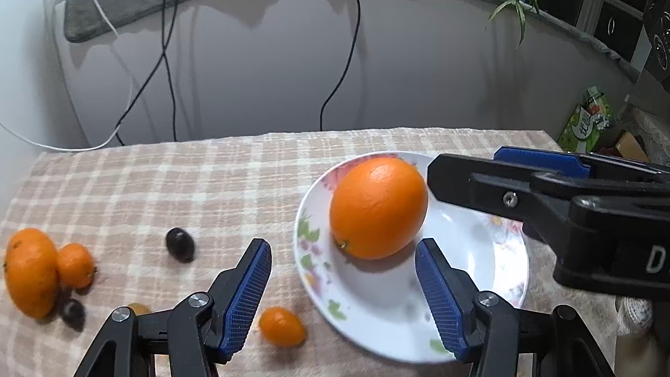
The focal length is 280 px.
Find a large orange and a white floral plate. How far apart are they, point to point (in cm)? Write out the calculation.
Large orange: pixel (379, 207), depth ≈ 17.0 cm
White floral plate: pixel (502, 265), depth ≈ 18.5 cm
Gap across the image ≈ 11.2 cm
Depth gap = 18.5 - 17.0 = 1.5 cm
Straight-line distance = √(gap across the image² + depth gap²) = √(11.2² + 1.5²) = 11.3 cm
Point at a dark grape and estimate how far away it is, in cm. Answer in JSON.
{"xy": [179, 244], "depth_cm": 17.8}
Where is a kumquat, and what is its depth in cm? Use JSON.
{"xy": [282, 326], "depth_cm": 14.7}
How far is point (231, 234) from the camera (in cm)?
21.0
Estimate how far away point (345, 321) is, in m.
0.14
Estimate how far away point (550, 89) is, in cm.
54.7
